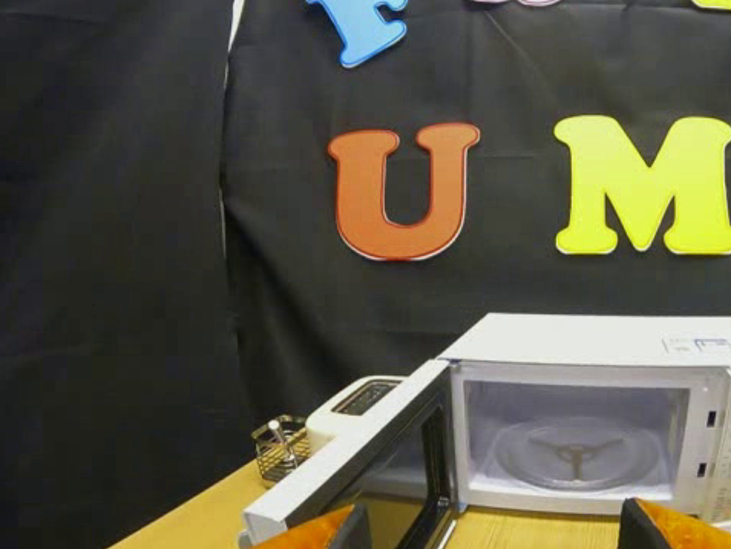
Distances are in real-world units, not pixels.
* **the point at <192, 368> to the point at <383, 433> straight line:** 72.1 centimetres.
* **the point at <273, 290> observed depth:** 108.8 centimetres.
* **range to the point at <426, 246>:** 96.1 centimetres.
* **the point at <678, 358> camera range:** 45.4 centimetres.
